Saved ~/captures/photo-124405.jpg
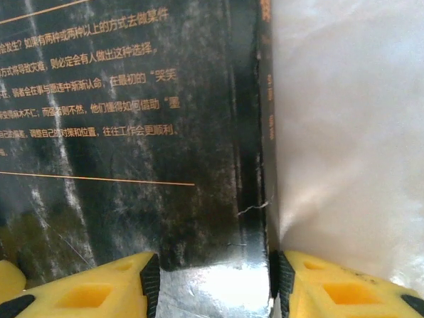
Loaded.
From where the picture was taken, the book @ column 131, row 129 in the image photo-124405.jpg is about 3.7 in away.
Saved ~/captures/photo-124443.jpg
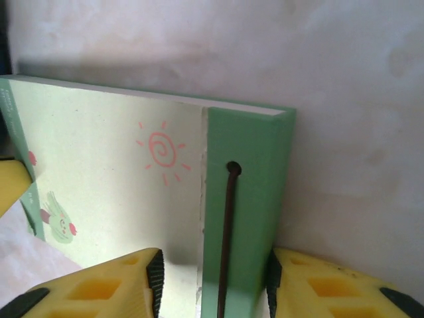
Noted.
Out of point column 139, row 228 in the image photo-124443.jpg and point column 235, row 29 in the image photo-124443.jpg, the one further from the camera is point column 139, row 228 in the image photo-124443.jpg.
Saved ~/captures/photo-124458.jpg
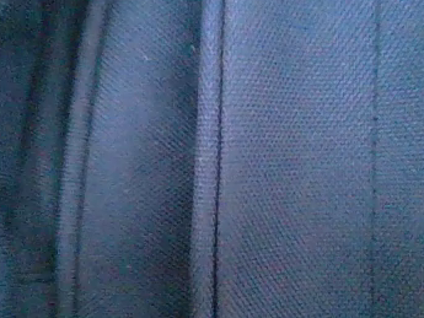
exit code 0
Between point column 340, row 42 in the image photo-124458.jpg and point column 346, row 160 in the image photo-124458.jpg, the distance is 0.9 in.
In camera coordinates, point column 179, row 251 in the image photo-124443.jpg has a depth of 3.7 in.
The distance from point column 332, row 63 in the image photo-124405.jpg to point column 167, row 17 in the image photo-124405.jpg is 1.9 in.
